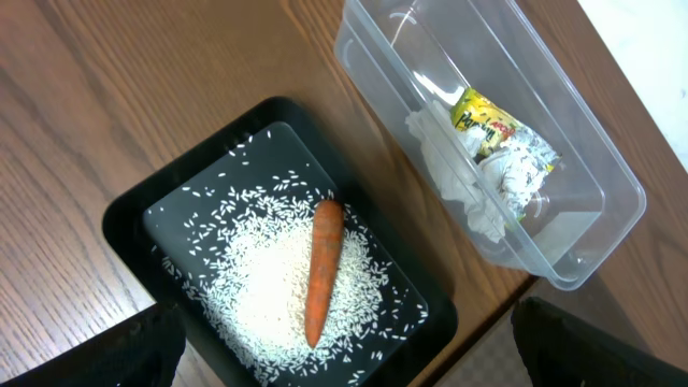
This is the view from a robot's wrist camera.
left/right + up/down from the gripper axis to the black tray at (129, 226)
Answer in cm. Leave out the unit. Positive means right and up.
-18.1, -8.0
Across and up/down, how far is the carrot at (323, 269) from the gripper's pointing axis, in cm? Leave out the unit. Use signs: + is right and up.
-2.0, -12.4
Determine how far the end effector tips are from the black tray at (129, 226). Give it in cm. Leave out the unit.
26.6
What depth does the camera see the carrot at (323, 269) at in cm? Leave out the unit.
30.9
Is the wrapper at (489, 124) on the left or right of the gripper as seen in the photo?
right
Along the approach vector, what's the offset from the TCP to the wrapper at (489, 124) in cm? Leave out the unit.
27.4
